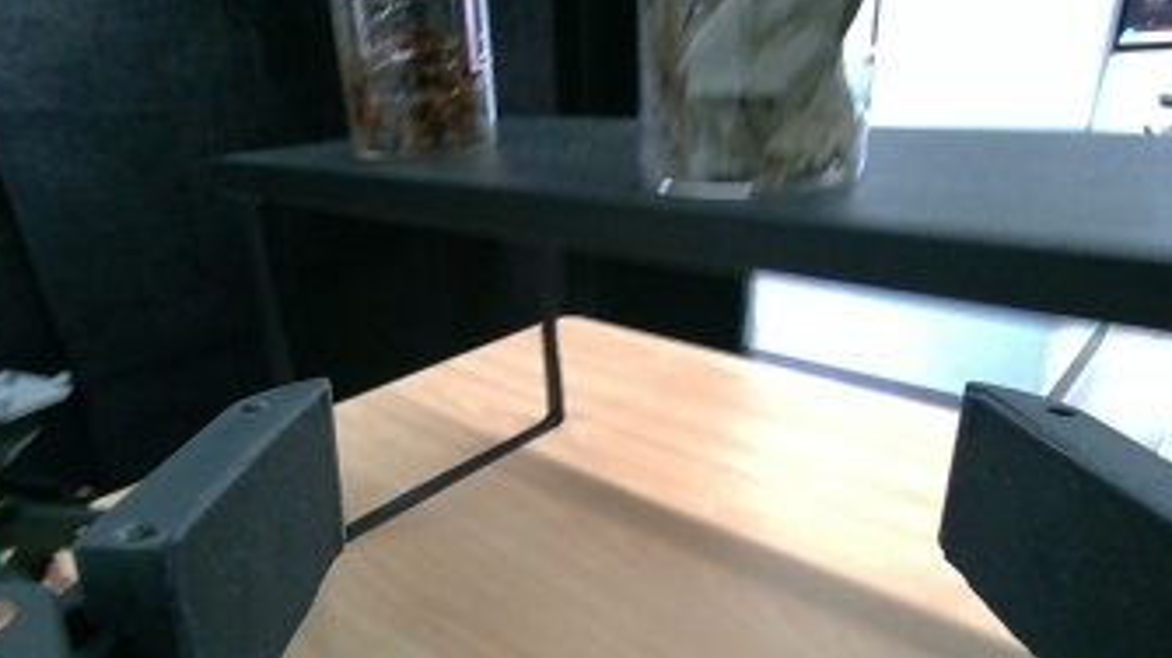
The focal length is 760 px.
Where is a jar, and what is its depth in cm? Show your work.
Pixel: (411, 8)
Edge pixels: (340, 59), (487, 47)
Apparent size = √((487 − 340)² + (59 − 47)²) = 147 px
True size ≈ 6.1 cm
Distance from the camera = focal length × true size / apparent size = 760 × 6.1 / 147 = 31.5 cm
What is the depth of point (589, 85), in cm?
157.4
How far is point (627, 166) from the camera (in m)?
0.26
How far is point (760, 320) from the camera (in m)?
2.08
